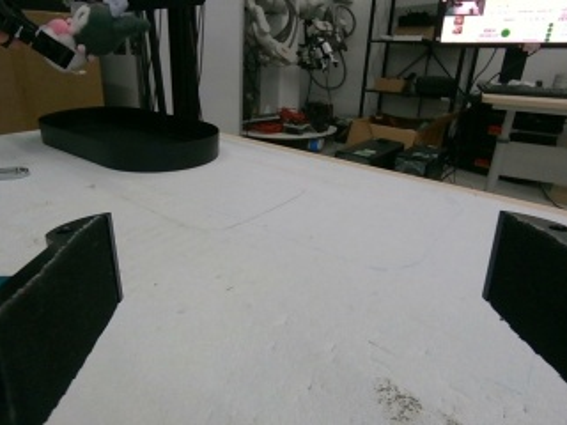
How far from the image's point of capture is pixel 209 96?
2.411 m

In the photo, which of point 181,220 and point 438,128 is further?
point 438,128

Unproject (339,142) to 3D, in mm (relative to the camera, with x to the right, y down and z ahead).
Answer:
(466, -591, 3284)

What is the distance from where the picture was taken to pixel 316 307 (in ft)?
0.712

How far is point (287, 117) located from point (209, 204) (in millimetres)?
2783

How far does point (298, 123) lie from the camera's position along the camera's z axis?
9.832 feet

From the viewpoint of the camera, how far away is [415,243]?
11.56 inches

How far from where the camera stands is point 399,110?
3.117 meters

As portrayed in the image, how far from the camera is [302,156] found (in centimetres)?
50.2

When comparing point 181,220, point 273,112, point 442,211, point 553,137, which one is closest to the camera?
point 181,220

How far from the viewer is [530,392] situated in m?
0.171

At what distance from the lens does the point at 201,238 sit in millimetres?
284

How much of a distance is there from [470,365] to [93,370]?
0.171 meters

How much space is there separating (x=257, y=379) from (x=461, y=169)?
9.344ft

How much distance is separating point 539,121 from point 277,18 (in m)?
1.807

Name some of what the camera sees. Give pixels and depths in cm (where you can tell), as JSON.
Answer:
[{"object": "doll", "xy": [93, 30], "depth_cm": 47.0}, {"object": "tray", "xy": [128, 137]}]

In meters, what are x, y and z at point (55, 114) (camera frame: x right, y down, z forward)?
(-0.346, -0.150, 0.562)

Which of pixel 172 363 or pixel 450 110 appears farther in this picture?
pixel 450 110
